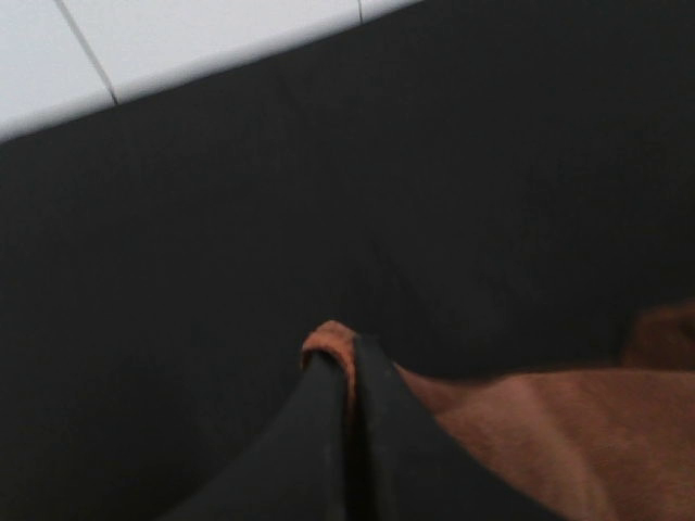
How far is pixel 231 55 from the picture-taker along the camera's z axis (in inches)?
32.83

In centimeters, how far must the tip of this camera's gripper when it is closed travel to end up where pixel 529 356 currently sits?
31.5

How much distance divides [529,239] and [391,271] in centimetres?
12.5

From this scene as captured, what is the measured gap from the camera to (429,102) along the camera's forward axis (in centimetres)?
65.0

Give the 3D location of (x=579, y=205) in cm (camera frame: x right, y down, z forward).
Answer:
(21.3, -2.8, 49.1)

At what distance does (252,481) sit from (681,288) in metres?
0.440

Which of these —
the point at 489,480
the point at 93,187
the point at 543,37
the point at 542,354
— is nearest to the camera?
the point at 489,480

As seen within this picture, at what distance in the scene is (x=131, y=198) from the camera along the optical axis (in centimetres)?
62.6

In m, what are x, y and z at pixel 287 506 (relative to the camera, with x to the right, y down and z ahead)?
(-0.007, 0.030, 0.061)

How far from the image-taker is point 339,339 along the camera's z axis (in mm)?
115

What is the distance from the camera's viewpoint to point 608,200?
490 millimetres

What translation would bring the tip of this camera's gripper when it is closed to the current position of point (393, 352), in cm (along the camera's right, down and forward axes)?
(3.8, 5.9, 30.2)

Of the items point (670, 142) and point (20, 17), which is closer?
point (670, 142)

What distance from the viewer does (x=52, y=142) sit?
2.455ft

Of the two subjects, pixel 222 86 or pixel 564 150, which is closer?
pixel 564 150

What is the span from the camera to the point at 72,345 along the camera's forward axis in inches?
19.20

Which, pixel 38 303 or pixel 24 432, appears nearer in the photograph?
pixel 24 432

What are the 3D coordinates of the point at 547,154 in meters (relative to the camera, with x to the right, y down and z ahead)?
(0.205, -0.083, 0.547)

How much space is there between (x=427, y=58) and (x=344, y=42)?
142 mm

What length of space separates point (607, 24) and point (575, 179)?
30.6cm

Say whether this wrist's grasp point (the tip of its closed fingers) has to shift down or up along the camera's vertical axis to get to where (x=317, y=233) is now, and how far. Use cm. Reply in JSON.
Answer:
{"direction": "up", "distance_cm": 3.4}

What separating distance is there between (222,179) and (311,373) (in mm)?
546

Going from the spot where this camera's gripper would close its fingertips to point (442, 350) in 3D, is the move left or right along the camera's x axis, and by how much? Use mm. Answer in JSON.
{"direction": "right", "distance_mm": 75}

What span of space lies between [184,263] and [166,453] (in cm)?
19.2

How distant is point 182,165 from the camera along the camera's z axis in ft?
2.141

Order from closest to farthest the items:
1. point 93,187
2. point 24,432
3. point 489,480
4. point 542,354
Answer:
point 489,480 < point 542,354 < point 24,432 < point 93,187

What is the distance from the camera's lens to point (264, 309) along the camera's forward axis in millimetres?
475
